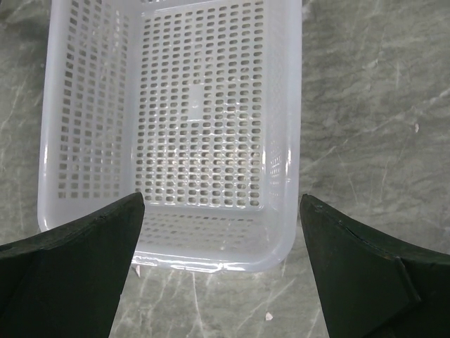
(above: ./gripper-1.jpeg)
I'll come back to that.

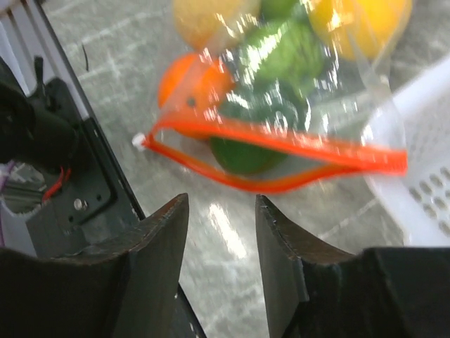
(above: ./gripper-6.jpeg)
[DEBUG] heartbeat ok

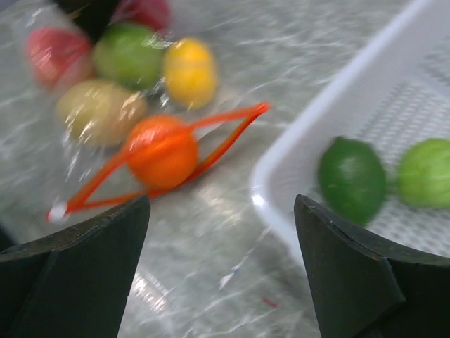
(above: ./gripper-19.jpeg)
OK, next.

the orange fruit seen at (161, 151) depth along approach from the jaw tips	10.3 cm
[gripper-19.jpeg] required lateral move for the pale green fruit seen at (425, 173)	right
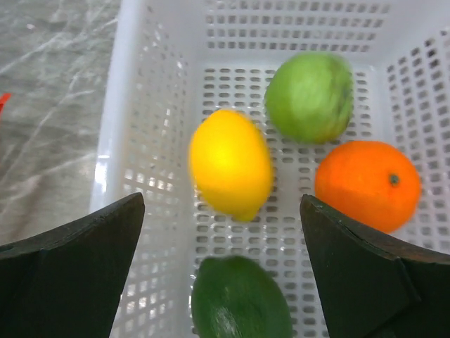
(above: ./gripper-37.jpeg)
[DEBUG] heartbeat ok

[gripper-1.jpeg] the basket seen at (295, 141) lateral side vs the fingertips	right
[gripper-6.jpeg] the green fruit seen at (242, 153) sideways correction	right by 1.5 cm
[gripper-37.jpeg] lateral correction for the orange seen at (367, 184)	right
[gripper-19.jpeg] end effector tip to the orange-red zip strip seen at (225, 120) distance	20.3 cm
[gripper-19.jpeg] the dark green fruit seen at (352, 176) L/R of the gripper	right
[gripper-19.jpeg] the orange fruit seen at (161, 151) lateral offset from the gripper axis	left by 6.2 cm
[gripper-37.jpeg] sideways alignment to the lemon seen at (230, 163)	right by 0.5 cm
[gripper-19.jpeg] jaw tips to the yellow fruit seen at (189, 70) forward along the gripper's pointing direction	20.3 cm
